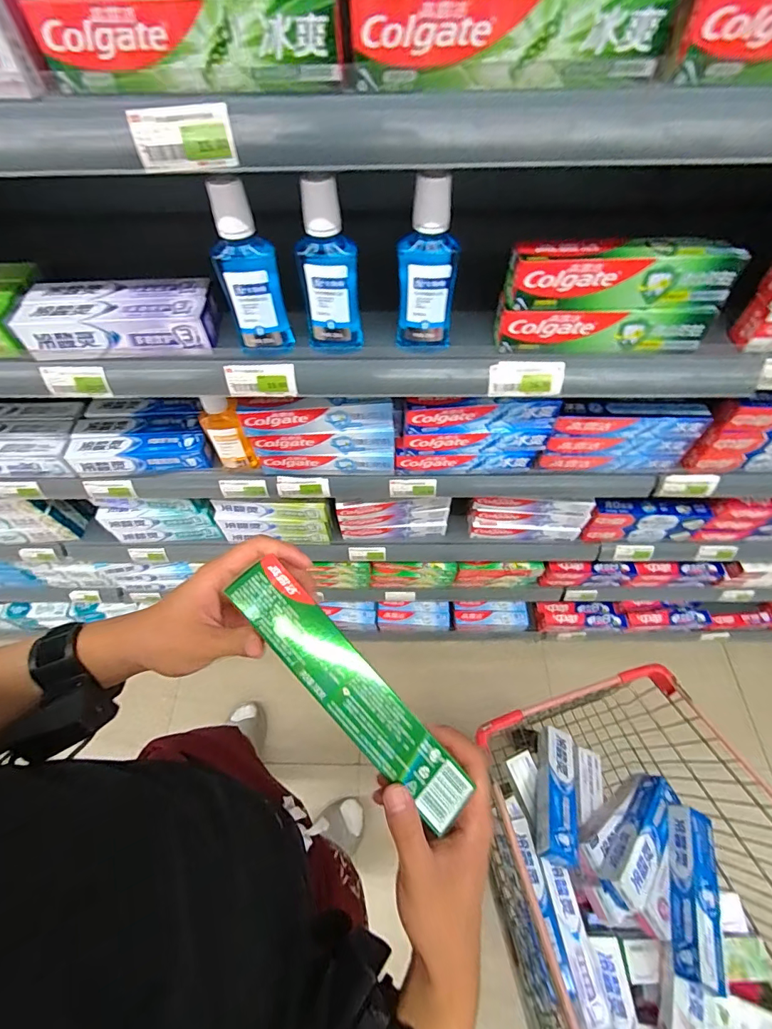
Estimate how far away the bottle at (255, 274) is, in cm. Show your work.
Edge pixels: (225, 177), (264, 350)
Physical span ≈ 19.7 cm
Apparent span = √((264 − 225)² + (350 − 177)²) = 177 px
Focal length ≈ 450 px
Depth = focal length × physical span ÷ apparent span = 450 × 19.7 ÷ 177 = 50.1 cm
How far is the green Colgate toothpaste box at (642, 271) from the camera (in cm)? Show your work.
Edge pixels: (505, 277), (744, 269)
Physical span ≈ 26.2 cm
Apparent span = √((744 − 505)² + (277 − 269)²) = 239 px
Depth = focal length × physical span ÷ apparent span = 450 × 26.2 ÷ 239 = 49.3 cm
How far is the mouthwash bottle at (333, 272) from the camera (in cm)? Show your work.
Edge pixels: (320, 173), (332, 349)
Physical span ≈ 19.6 cm
Apparent span = √((332 − 320)² + (349 − 173)²) = 176 px
Depth = focal length × physical span ÷ apparent span = 450 × 19.6 ÷ 176 = 50.1 cm
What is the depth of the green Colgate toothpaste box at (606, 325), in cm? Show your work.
Edge pixels: (495, 328), (709, 331)
Physical span ≈ 25.5 cm
Apparent span = √((709 − 495)² + (331 − 328)²) = 214 px
Depth = focal length × physical span ÷ apparent span = 450 × 25.5 ÷ 214 = 53.6 cm
